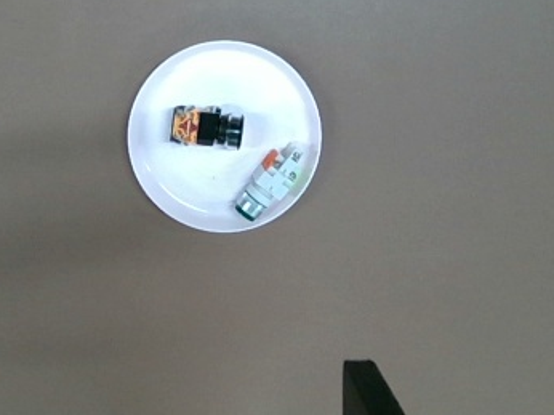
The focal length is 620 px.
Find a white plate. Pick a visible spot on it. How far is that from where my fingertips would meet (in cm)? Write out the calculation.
Where the fingertips would meet: pixel (159, 374), depth ≈ 16.4 cm
White plate: pixel (194, 181), depth ≈ 61.4 cm
Ahead = object depth - fingertip depth = 61.4 - 16.4 = 45.0 cm
Right of the fingertips ≈ 0.5 cm
Down from the fingertips ≈ -2.7 cm
Total distance = sqrt(ahead^2 + right^2 + down^2) = sqrt(45.0^2 + 0.5^2 + (-2.7)^2) = 45.1 cm
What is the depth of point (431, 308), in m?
0.636
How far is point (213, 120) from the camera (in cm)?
57.7
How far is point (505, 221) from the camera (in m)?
0.620
